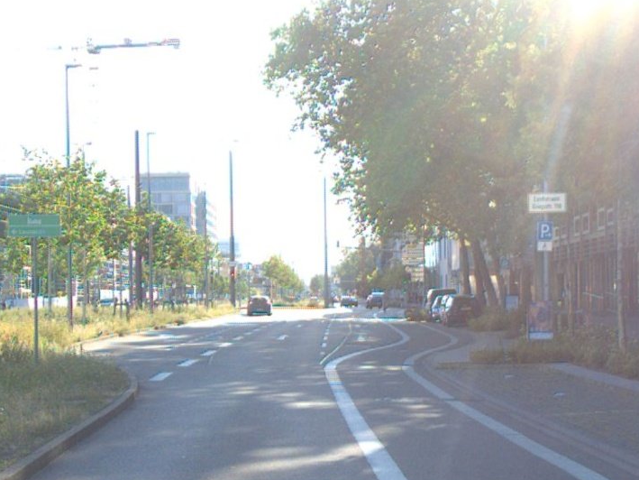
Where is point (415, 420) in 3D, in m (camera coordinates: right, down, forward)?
(1.24, 2.23, 18.89)

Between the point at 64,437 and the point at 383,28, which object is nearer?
the point at 64,437

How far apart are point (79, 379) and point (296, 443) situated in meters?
10.4

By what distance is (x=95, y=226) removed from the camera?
167ft

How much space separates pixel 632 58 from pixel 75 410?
45.8ft

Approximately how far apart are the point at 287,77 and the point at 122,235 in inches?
503

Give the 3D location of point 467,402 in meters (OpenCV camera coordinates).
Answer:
(2.28, 2.39, 22.40)

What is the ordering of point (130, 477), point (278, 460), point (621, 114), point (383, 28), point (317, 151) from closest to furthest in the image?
point (130, 477) < point (278, 460) < point (621, 114) < point (383, 28) < point (317, 151)

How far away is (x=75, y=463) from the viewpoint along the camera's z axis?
44.4 feet

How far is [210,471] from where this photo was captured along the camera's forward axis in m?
13.0

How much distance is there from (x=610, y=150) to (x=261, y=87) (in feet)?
84.0

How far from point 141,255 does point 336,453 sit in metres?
59.0

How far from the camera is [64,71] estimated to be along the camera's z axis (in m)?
48.1

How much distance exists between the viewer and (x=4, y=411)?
17.3 m

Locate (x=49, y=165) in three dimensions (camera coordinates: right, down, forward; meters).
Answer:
(-8.19, -2.14, 44.01)

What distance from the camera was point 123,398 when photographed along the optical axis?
68.5ft

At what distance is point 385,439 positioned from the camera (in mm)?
16191

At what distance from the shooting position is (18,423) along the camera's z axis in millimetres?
16126

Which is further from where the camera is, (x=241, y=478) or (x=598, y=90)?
(x=598, y=90)

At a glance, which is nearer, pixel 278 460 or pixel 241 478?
pixel 241 478

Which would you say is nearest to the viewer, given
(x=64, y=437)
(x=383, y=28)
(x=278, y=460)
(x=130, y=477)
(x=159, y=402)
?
(x=130, y=477)

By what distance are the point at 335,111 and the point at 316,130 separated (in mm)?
1062

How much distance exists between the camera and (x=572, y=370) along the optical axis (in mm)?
28020
